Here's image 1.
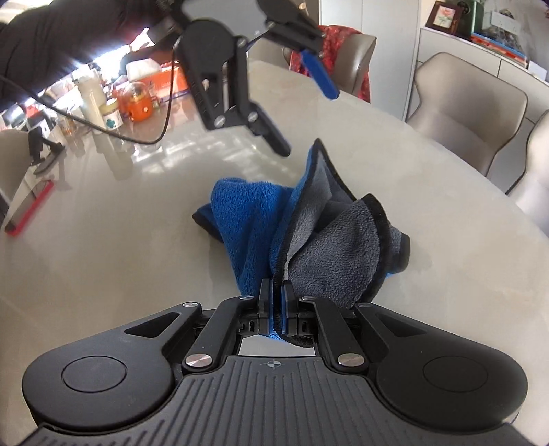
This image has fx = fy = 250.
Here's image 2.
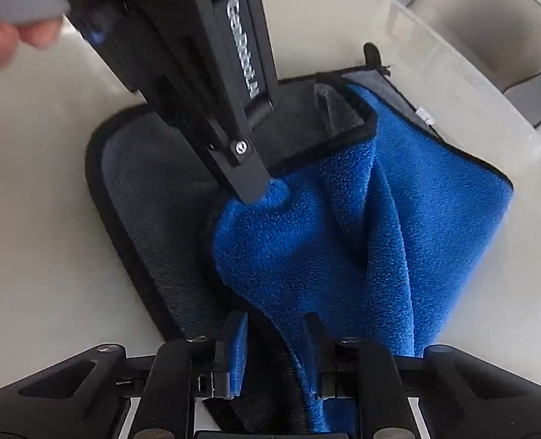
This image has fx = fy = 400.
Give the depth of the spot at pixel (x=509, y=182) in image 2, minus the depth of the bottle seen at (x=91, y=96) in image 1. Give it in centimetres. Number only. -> -15.3
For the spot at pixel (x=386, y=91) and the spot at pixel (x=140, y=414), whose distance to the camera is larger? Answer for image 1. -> spot at pixel (x=386, y=91)
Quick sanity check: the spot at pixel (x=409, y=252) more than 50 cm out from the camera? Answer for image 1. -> nope
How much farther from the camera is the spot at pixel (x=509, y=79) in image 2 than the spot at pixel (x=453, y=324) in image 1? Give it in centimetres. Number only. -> 70.0
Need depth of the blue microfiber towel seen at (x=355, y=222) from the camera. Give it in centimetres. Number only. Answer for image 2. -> 20.7
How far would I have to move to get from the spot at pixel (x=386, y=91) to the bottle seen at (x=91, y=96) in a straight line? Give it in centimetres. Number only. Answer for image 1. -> 136.3
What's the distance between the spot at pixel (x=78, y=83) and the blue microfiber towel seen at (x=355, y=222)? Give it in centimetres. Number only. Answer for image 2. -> 20.0
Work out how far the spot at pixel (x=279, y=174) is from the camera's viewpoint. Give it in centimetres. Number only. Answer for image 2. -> 22.4
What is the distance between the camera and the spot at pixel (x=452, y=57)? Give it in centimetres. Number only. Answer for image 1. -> 64.4
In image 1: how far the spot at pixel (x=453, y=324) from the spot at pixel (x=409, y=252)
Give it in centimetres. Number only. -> 8.4
